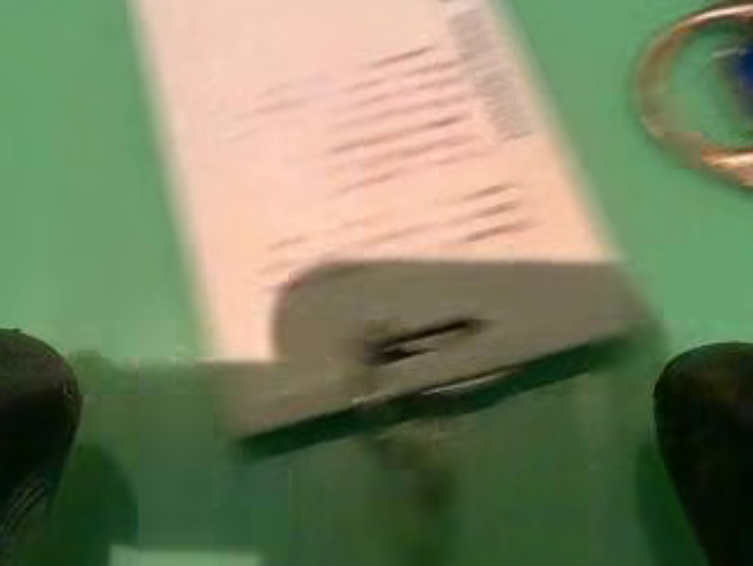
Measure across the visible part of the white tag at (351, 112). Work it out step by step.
Physical size ~ 4.7 cm
Edge pixels: (170, 165), (526, 61)
Size in the image = sqrt((526 - 170)**2 + (165 - 61)**2) = 371 px
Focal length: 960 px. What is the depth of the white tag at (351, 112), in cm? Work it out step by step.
Distance = focal length * physical size / size in the image = 960 * 4.7 / 371 = 12.2 cm
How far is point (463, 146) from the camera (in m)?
0.116
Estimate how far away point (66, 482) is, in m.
0.113
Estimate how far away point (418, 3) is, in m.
0.124
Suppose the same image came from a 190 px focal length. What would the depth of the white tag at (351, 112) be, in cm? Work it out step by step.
Distance = focal length * physical size / size in the image = 190 * 4.7 / 371 = 2.4 cm
